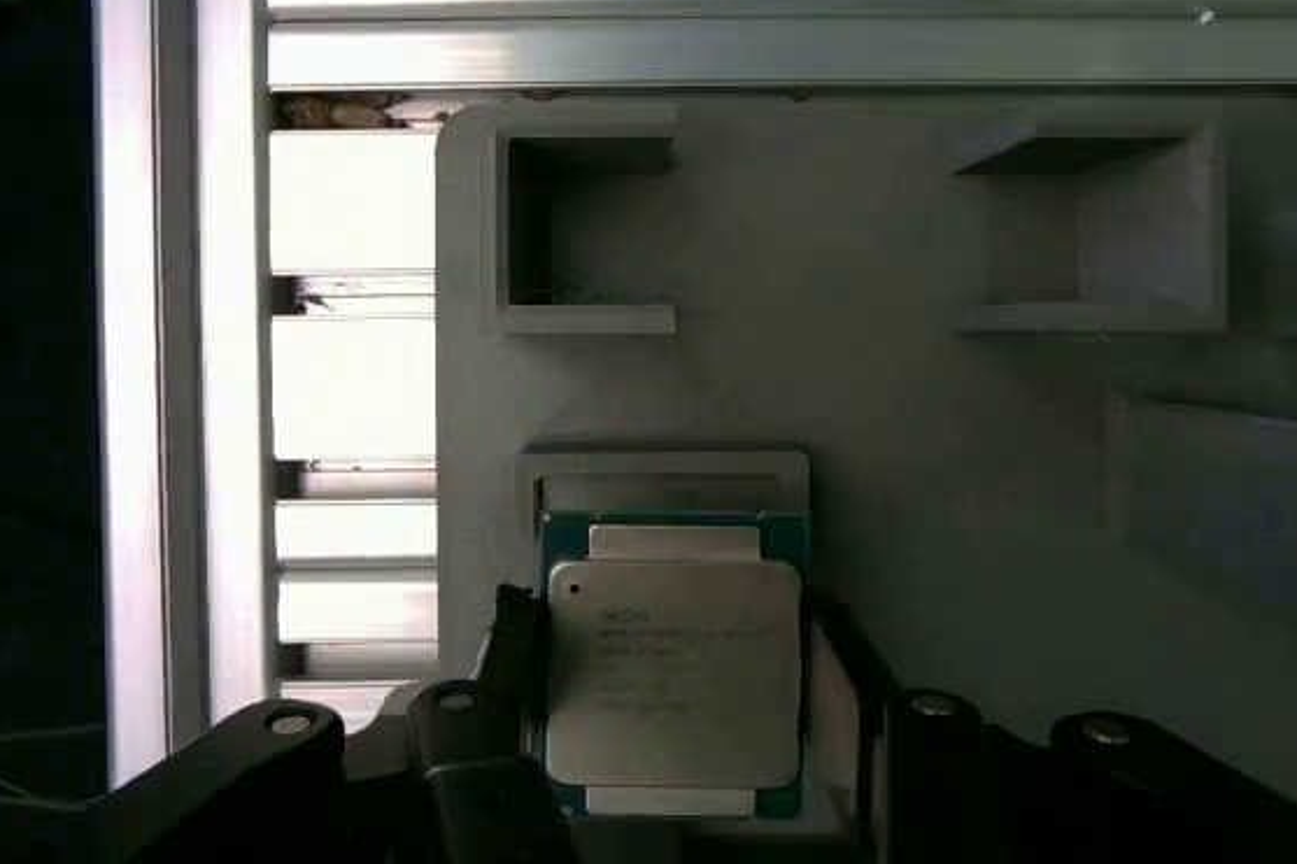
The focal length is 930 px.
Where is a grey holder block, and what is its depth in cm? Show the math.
Pixel: (1104, 213)
Opposite edges: (986, 225), (1223, 225)
Apparent size = 1223 − 986 = 237 px
Physical size ≈ 4.6 cm
Depth = focal length × physical size / apparent size = 930 × 4.6 / 237 = 18.1 cm
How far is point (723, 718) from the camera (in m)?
0.154
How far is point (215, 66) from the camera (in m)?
0.196
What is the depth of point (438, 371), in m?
0.190
